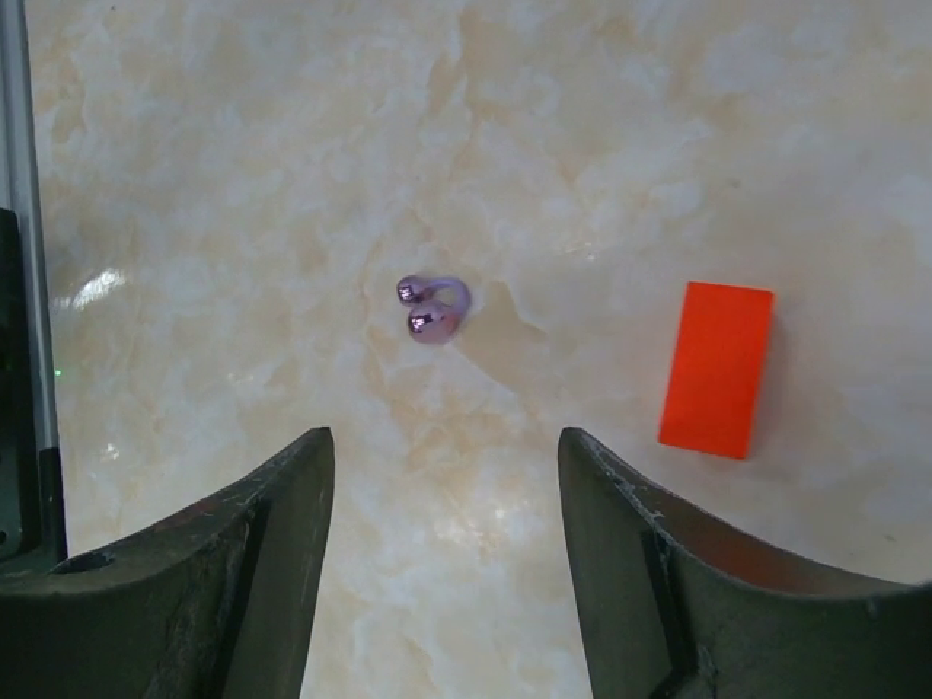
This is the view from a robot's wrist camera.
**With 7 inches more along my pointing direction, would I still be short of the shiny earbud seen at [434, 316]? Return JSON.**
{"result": false}

